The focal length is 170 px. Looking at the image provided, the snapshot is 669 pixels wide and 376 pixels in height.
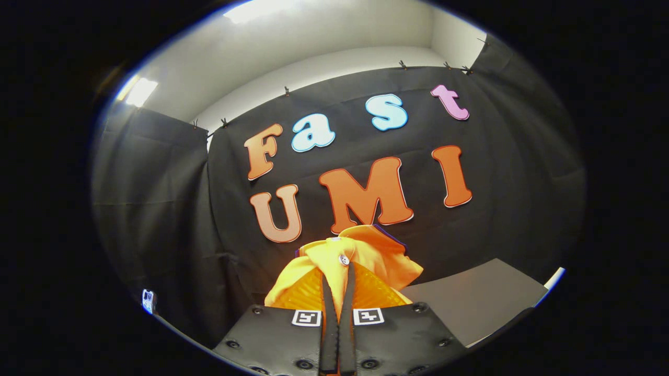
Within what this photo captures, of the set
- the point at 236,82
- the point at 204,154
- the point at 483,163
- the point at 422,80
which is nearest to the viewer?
the point at 483,163

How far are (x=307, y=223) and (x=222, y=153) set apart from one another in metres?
0.862

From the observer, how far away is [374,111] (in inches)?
31.01

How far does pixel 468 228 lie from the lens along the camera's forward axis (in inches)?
24.70

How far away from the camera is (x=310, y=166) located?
0.831 metres

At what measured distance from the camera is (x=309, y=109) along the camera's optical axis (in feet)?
2.951

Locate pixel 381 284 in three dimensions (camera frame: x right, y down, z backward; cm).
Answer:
(2.9, 6.9, -9.9)

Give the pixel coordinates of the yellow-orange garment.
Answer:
[360, 250]

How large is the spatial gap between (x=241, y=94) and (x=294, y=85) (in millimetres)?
761

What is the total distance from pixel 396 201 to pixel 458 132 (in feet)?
1.737

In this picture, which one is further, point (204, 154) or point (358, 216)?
point (204, 154)

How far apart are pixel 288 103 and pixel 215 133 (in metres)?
0.729

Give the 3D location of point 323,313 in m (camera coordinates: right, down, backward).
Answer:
(-0.008, 0.071, -0.068)

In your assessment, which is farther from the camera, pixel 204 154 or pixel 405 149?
pixel 204 154

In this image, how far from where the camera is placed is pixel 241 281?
0.809m

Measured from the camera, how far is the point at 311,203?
812mm

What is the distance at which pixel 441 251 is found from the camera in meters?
0.657

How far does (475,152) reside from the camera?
0.626 meters
